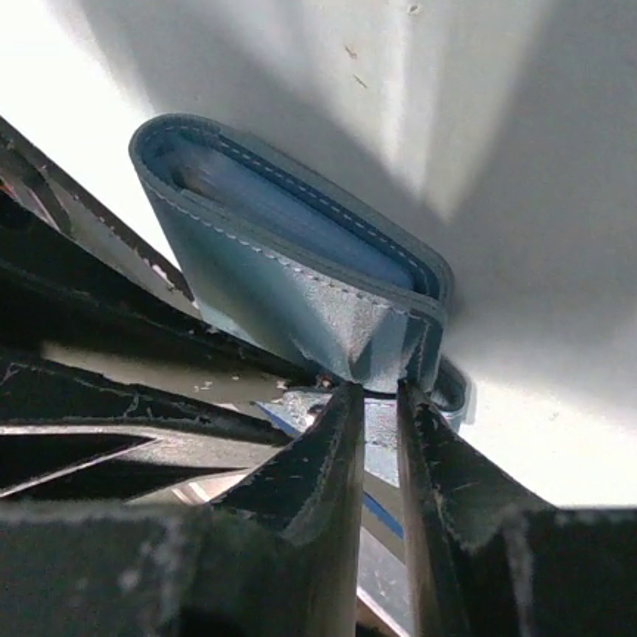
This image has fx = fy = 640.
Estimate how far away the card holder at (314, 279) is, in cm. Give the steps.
Real size ~ 7.0 cm
Edge pixels: (140, 177), (440, 350)
Size in pixels = sqrt((440 - 140)**2 + (350 - 177)**2) = 346 px
Distance = focal length * real size / size in pixels = 640 * 7.0 / 346 = 12.9 cm
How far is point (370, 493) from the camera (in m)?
0.285
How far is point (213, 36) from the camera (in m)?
0.120
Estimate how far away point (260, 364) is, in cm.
15.3
